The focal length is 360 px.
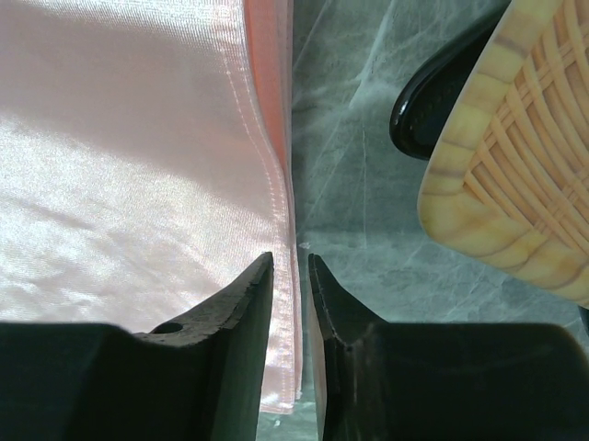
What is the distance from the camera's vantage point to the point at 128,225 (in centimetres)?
17.2

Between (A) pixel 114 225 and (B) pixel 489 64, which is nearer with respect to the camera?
(B) pixel 489 64

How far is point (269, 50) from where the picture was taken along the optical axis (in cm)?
12.1

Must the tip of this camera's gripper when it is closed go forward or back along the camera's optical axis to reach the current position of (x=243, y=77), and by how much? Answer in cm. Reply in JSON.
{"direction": "back", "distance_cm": 2.2}

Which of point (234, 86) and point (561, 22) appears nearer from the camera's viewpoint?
point (561, 22)

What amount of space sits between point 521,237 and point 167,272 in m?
0.16

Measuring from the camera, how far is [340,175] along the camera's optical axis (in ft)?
0.51

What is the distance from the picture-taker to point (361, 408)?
0.03 meters

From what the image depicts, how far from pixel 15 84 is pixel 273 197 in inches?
4.35

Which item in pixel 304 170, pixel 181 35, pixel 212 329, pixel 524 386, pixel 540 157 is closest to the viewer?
pixel 524 386

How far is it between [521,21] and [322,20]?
6.7 cm

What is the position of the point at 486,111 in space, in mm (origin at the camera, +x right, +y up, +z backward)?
(44, 26, -86)

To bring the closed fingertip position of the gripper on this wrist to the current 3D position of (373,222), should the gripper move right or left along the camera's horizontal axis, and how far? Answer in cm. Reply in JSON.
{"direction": "right", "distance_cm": 3.8}

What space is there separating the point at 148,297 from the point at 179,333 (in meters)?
0.14

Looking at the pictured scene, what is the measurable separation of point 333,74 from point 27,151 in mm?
135

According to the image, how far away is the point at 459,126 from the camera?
0.09m

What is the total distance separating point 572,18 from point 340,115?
7.6 centimetres

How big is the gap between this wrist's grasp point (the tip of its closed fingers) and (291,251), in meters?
0.02

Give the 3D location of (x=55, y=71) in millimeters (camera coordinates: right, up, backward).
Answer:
(-94, 56, -136)

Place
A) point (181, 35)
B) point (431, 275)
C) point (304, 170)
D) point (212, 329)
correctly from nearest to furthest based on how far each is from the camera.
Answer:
point (212, 329) < point (181, 35) < point (304, 170) < point (431, 275)

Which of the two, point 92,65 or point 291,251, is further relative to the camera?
point 291,251

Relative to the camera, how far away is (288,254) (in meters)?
0.17

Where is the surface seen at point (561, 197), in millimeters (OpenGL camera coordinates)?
(73, 6, -100)

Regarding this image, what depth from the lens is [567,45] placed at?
0.272ft

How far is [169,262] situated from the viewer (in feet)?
0.60

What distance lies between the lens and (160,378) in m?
0.04

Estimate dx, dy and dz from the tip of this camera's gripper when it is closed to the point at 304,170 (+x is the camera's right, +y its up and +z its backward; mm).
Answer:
(6, 39, -4)
